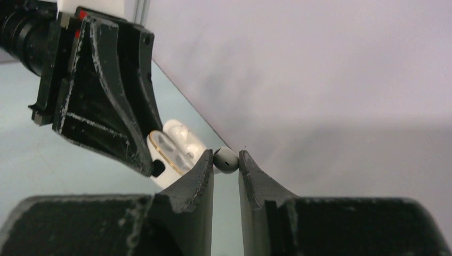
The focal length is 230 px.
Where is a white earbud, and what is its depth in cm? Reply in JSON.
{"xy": [225, 156], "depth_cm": 14.3}
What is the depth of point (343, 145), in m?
0.480
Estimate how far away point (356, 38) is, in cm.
40.7
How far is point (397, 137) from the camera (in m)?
0.414
